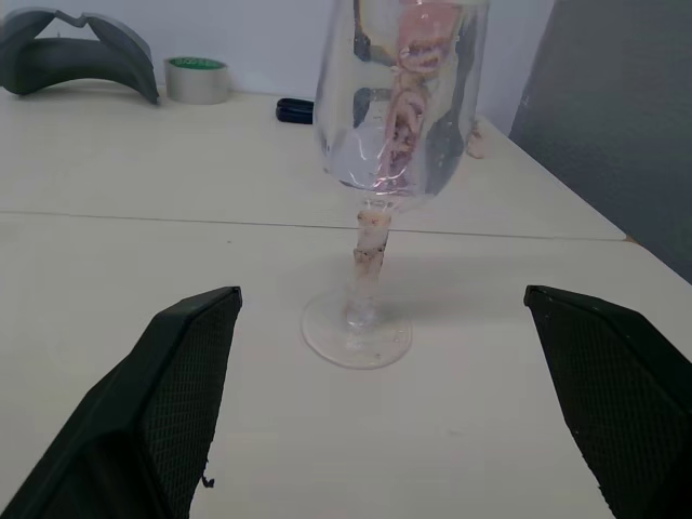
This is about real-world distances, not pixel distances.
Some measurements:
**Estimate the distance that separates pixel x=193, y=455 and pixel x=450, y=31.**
approx 17.4 cm

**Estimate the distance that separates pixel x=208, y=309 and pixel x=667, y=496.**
approx 7.9 cm

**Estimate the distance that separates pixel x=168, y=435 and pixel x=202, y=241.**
approx 28.1 cm

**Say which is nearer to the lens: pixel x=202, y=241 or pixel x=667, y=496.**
Should be pixel x=667, y=496.

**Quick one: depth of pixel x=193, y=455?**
Close to 7.2 cm.

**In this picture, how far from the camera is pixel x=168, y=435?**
6.3 cm or so.

